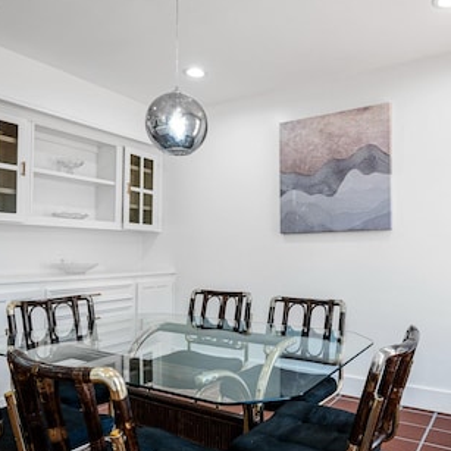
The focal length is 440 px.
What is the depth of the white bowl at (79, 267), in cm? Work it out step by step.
Endpoints: (54, 263), (96, 267)
Real size ≈ 36.9 cm
Size in pixels = sqrt((96 - 54)^2 + (267 - 263)^2) = 42 px
Distance = focal length * real size / size in pixels = 440 * 36.9 / 42 = 386.6 cm
